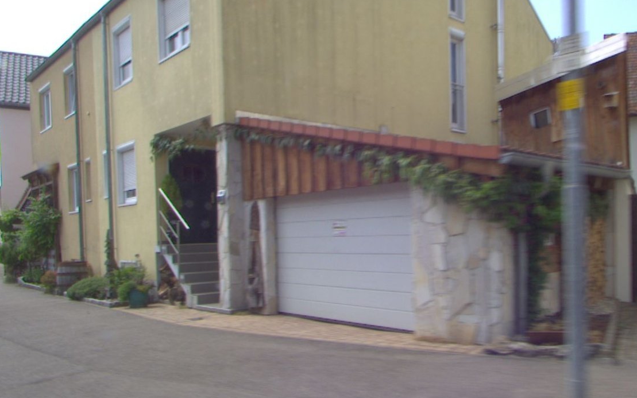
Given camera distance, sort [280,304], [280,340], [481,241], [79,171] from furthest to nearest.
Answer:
[79,171], [280,304], [280,340], [481,241]

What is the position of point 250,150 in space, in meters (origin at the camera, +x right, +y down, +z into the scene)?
(-1.16, -0.81, 10.25)

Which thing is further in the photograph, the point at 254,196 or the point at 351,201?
the point at 254,196

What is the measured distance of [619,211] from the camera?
885 cm

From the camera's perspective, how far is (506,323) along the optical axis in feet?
20.9

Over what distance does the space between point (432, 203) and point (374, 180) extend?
3.07 ft

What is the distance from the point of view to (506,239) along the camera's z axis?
21.0 feet

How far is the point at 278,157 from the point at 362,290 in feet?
8.72

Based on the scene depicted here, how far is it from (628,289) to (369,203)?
182 inches

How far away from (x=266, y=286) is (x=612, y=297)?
592cm

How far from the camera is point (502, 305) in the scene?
6278mm

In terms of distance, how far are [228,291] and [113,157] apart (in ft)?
21.0

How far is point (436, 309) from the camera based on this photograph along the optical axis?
267 inches

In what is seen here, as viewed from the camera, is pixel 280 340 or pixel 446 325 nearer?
pixel 446 325

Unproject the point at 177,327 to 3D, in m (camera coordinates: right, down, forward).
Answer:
(-2.15, 1.92, 8.96)

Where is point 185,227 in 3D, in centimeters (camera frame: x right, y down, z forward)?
(-294, 63, 1323)

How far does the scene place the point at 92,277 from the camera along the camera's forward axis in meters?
16.4

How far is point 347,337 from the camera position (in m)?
7.56

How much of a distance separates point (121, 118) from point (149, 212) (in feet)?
9.04

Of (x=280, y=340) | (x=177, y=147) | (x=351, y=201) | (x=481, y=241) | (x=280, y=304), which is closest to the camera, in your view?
(x=481, y=241)

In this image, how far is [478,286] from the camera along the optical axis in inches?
255

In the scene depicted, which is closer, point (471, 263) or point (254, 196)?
point (471, 263)

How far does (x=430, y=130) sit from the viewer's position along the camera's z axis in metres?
13.5
